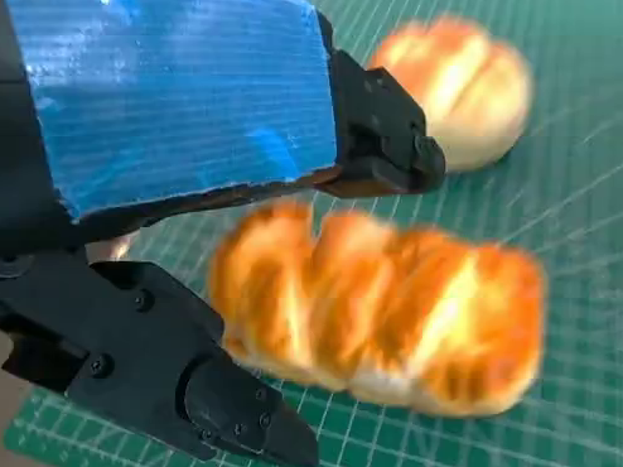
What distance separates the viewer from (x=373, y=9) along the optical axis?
33.2 cm

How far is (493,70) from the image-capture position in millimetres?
204

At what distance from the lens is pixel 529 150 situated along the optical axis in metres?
0.230

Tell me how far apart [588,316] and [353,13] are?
249 millimetres

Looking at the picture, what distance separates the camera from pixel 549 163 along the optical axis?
22.3 cm

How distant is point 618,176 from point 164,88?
0.213m

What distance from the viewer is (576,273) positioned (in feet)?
0.608

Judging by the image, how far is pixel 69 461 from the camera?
6.91 inches

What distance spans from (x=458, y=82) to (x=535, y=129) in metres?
0.062

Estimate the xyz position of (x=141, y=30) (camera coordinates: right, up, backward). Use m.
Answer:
(-0.021, 0.025, -0.063)

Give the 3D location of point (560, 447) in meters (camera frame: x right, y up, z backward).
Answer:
(0.079, -0.068, -0.149)

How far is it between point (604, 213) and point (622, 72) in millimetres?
101

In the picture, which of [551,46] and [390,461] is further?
[551,46]

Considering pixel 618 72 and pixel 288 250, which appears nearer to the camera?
pixel 288 250

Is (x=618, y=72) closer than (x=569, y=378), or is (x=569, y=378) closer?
(x=569, y=378)

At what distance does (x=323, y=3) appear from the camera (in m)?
0.350

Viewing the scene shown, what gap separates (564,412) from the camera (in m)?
0.155

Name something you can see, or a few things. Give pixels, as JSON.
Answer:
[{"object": "long bread", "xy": [381, 313]}]
